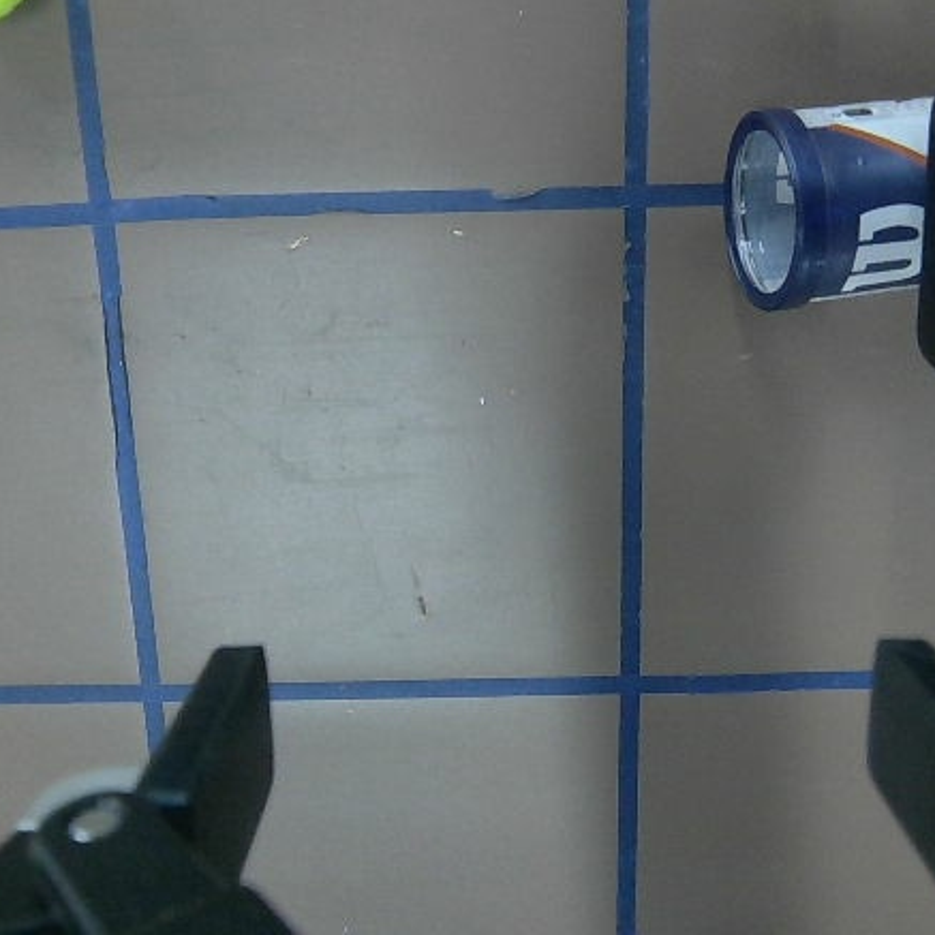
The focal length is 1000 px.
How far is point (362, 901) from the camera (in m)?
0.528
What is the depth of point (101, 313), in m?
0.458
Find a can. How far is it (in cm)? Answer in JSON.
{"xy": [824, 212], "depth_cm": 36.8}
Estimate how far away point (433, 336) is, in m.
0.459
